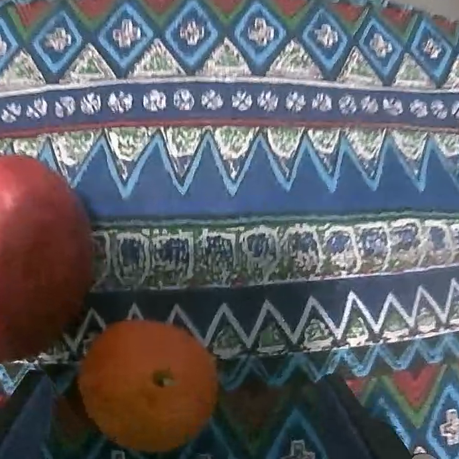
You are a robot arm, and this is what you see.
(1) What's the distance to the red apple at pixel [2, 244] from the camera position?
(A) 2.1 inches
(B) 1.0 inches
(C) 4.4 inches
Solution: C
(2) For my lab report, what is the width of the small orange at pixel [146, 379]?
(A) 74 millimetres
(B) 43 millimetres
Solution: B
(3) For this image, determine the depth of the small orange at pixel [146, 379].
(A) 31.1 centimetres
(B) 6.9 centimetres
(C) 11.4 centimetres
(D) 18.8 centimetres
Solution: C
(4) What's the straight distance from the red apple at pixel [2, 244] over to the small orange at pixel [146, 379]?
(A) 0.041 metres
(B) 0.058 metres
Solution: B
